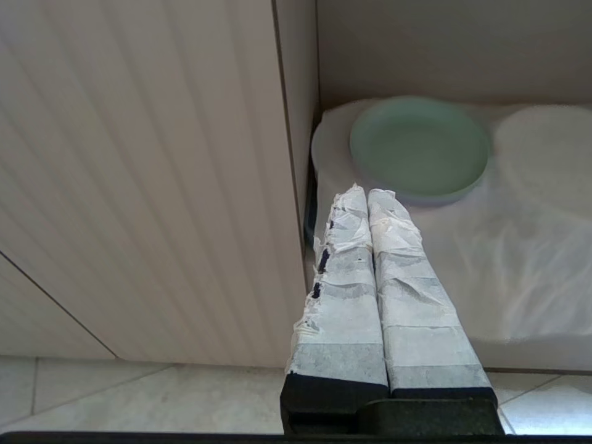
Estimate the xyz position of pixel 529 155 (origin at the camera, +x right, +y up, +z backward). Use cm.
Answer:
(34.4, 9.8, -56.4)

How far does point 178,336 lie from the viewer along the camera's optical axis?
727 millimetres

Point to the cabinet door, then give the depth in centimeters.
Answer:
(122, 173), 42.0 centimeters

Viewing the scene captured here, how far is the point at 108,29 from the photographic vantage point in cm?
30.6

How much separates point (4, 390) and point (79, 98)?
2.815 feet

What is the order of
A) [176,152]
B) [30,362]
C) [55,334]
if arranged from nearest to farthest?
1. [176,152]
2. [55,334]
3. [30,362]

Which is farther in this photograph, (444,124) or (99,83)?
(444,124)

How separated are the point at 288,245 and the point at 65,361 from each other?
741 mm

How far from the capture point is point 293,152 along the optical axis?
1.298 feet

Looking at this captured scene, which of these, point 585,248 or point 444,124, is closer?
point 585,248

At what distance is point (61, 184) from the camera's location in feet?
1.46

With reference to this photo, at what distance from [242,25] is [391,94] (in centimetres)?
51.6

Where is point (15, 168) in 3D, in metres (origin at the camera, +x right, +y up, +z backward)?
(-0.281, 0.054, -0.432)

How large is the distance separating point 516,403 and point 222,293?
2.142 ft

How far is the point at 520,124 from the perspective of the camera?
23.86 inches

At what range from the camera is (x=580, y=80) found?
0.67 meters

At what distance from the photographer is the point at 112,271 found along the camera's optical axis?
0.57 meters

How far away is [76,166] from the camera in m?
0.42
